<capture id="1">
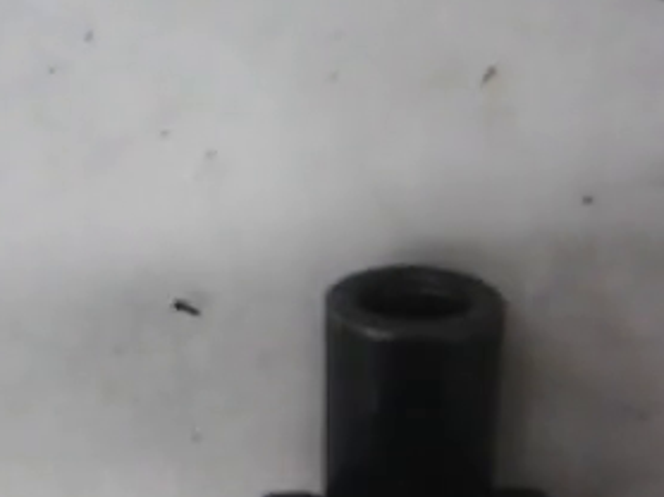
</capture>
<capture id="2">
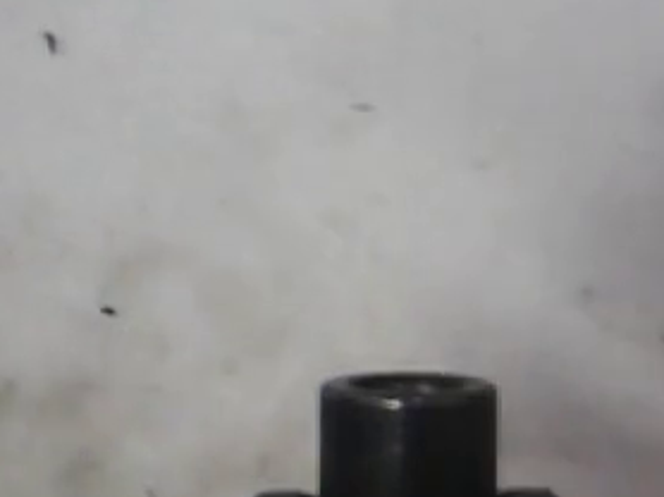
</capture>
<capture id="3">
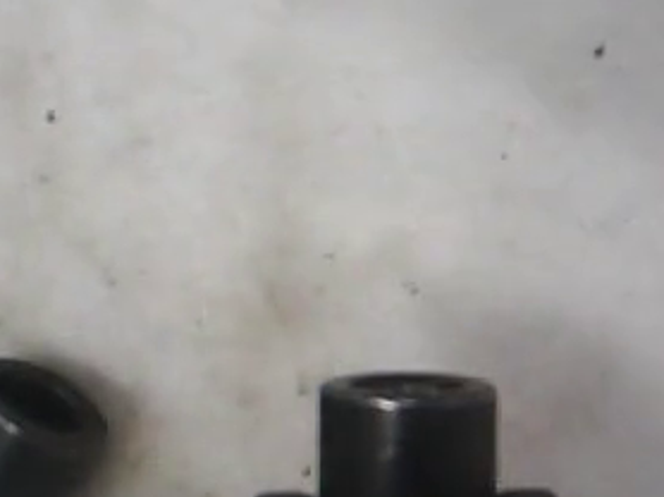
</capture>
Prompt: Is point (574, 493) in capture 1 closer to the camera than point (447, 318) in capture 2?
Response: Yes.

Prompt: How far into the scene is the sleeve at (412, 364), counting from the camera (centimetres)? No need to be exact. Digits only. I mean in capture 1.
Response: 11

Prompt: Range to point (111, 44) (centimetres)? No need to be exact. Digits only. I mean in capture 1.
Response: 13

